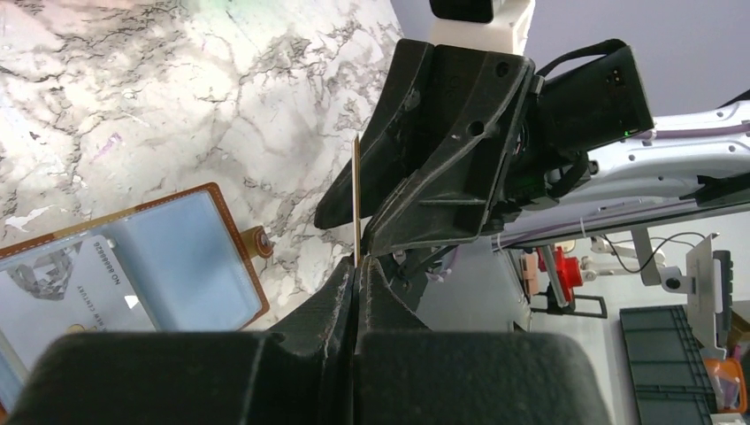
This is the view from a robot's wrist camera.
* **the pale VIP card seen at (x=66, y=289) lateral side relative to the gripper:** left
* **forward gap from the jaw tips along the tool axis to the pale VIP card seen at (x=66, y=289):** 1.2 centimeters
